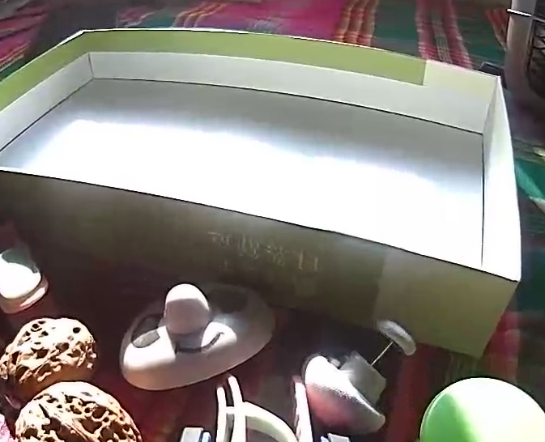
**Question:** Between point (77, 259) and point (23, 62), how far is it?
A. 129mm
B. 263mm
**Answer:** B

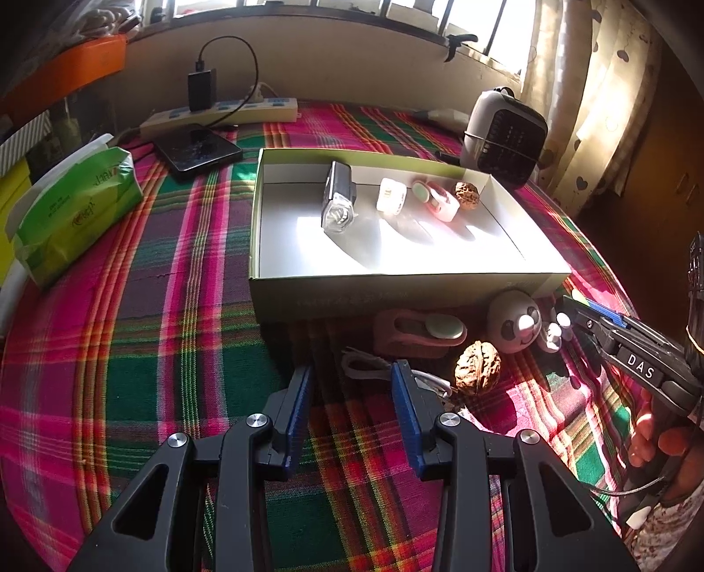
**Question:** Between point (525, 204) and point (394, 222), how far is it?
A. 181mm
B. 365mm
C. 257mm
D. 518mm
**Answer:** C

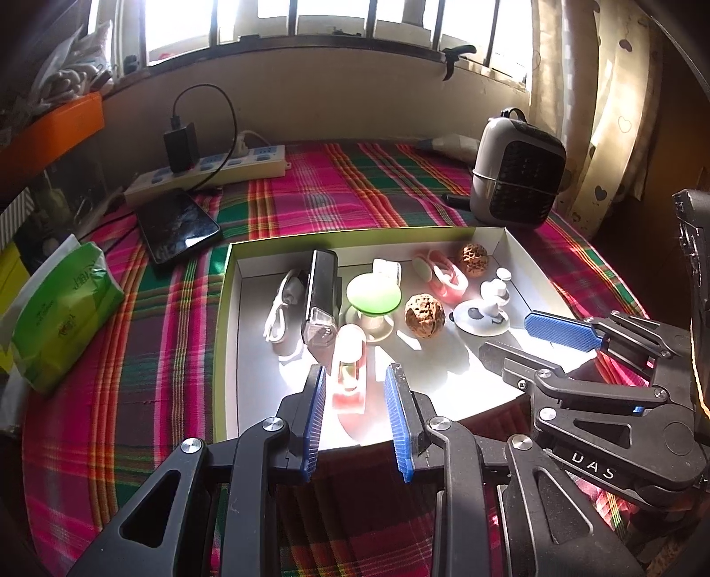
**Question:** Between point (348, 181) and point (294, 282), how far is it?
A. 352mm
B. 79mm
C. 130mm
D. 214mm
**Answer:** D

